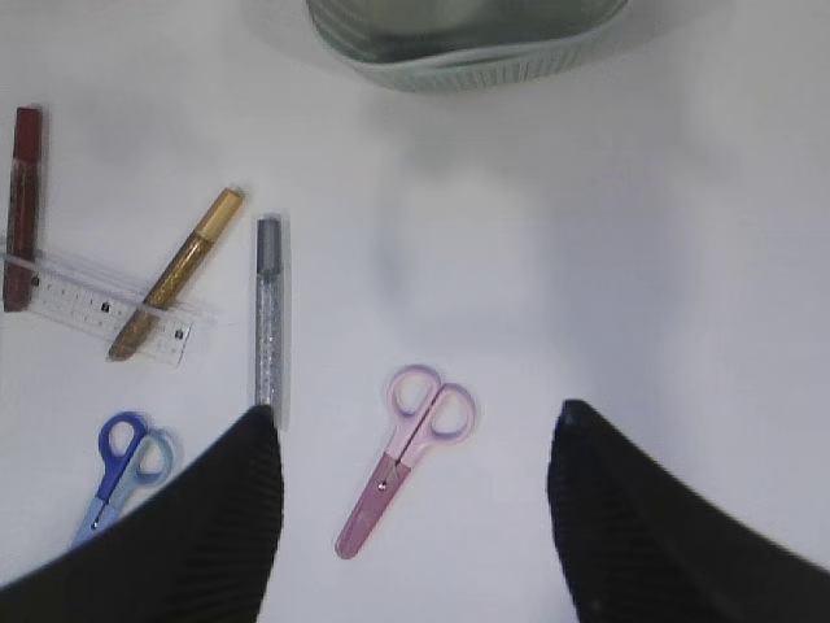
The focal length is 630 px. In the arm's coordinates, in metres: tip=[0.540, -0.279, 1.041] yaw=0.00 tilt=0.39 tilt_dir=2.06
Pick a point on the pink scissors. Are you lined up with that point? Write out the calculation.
Pink scissors: pixel (416, 434)
Where the gripper would land: (486, 296)
Gap right in the image ≈ -0.039 m
Gap up in the image ≈ -0.079 m
Image right, in the arm's axes = (cos(yaw), sin(yaw)) = (cos(0.00), sin(0.00)) = (1.000, 0.000)
Image up, in the arm's axes = (-sin(yaw), cos(yaw)) = (0.000, 1.000)
Move = gap right × image right + gap up × image up = -0.039 × (1.000, 0.000) + (-0.079) × (0.000, 1.000) = (-0.039, -0.079) m
Target = tip + move = (0.540, -0.279) + (-0.039, -0.079) = (0.501, -0.358) m
Distance to move = √((-0.039)² + (-0.079)²) = 0.088 m
Lined up (within 0.02 m)? 0.088 ≥ 0.02, so no
